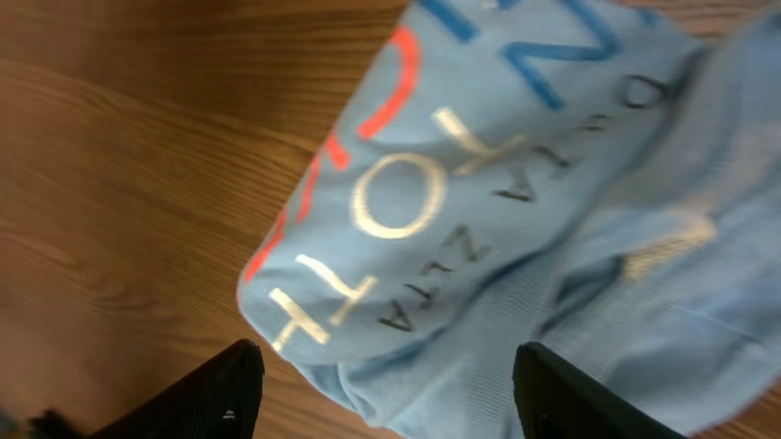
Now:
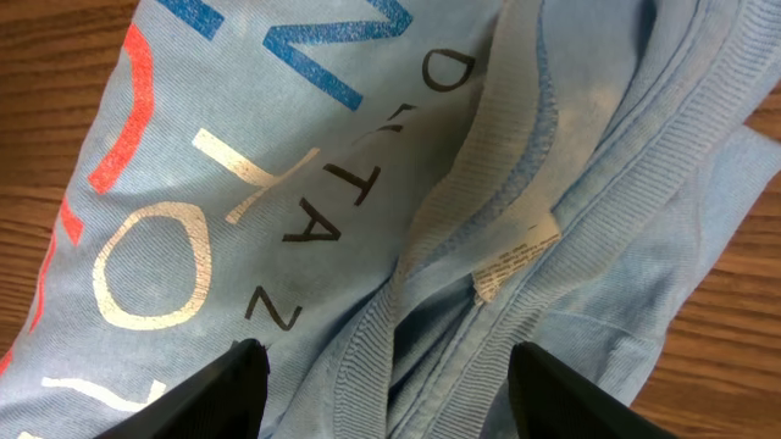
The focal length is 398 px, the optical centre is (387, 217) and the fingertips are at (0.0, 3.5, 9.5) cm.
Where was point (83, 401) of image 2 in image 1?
[316, 278]
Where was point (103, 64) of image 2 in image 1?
[352, 50]
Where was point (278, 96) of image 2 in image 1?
[503, 92]
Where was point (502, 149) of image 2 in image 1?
[689, 158]
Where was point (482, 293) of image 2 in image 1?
[629, 273]
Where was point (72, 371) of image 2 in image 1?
[319, 254]
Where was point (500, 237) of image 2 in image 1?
[660, 228]
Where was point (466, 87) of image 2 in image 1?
[657, 107]
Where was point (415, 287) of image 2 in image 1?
[575, 256]
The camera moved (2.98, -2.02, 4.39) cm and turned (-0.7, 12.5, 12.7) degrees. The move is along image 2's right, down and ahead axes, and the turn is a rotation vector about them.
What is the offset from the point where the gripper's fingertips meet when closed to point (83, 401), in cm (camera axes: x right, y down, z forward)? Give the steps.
Same point in image 1: (316, 278)
Lens distortion: small
With the camera's turn undone = (316, 278) rotated by (0.7, -12.5, -12.7) degrees = (238, 302)
Parallax in x = 238 - 83 = 155 px
Pixels from centre = 238 - 387 = -149 px
Depth = (focal length * move right - pixels from centre * move ahead) / parallax = (398 * 2.98 - (-149) * 4.39) / 155 = (1186.04 - (-654.11)) / 155 = 1840.15 / 155 = 11.9 cm
Right of the camera = (x - centre x) * depth / focal length = (83 - 387) * 11.9 / 398 = -9.1 cm
Down from the camera = (y - centre y) * depth / focal length = (401 - 217) * 11.9 / 398 = 5.5 cm
From the fingertips = (right, down, depth) - fingertips = (-9.1, 5.5, 11.9) - (0.0, 3.5, 9.5) = (-9.1, 2.0, 2.4) cm
Between the fingers? no
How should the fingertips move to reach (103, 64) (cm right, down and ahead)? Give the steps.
Same point in image 1: (352, 50)
Lens distortion: small
With the camera's turn undone = (352, 50) rotated by (0.7, -12.5, -12.7) degrees = (222, 57)
Parallax in x = 222 - 103 = 119 px
Pixels from centre = 222 - 387 = -165 px
Depth = (focal length * move right - pixels from centre * move ahead) / parallax = (398 * 2.98 - (-165) * 4.39) / 119 = (1186.04 - (-724.35)) / 119 = 1910.39 / 119 = 16.1 cm
Right of the camera: about -11.7 cm
Down from the camera: about -6.3 cm
From the fingertips = (right, down, depth) - fingertips = (-11.7, -6.3, 16.1) - (0.0, 3.5, 9.5) = (-11.7, -9.8, 6.6) cm
Between the fingers? no
